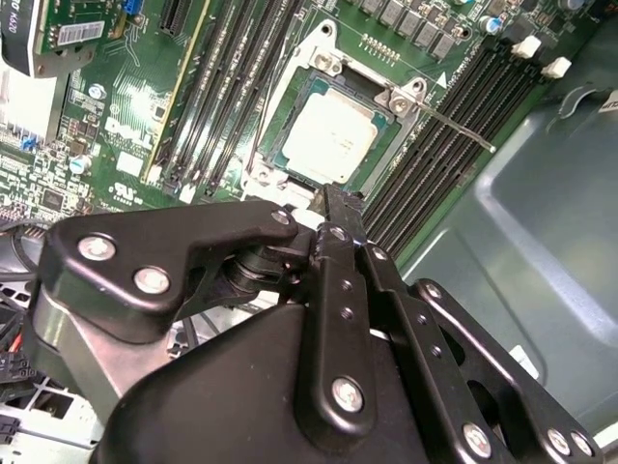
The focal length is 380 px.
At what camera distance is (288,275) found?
0.375 ft

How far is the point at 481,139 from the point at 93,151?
22.2cm

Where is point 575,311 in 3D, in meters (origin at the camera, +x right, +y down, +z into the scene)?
(0.102, 0.031, 0.144)

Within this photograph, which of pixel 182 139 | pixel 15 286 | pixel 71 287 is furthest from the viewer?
pixel 15 286

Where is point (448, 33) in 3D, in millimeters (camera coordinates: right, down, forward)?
(70, -98, 189)

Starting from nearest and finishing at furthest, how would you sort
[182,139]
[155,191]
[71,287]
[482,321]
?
[71,287]
[482,321]
[182,139]
[155,191]

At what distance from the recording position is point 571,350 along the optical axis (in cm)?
13.9

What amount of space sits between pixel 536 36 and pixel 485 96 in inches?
1.34

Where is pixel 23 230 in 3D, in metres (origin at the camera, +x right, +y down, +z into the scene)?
(-0.181, 0.000, 0.240)

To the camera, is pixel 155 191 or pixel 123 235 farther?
pixel 155 191

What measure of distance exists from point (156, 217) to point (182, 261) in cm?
1.5

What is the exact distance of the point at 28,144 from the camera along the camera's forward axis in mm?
208

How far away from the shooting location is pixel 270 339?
0.077m

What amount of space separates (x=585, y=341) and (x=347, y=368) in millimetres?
115

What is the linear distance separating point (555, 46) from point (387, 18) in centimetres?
8.7

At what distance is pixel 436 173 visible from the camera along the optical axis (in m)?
0.224

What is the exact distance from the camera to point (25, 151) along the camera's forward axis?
216mm

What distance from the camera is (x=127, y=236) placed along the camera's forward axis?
7.6 cm

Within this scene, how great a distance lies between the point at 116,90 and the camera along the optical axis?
0.201m

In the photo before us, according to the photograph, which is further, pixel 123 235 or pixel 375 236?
pixel 375 236

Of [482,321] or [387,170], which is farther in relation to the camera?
[387,170]

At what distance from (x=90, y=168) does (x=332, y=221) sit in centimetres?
16.6

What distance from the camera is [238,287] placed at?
0.363 feet
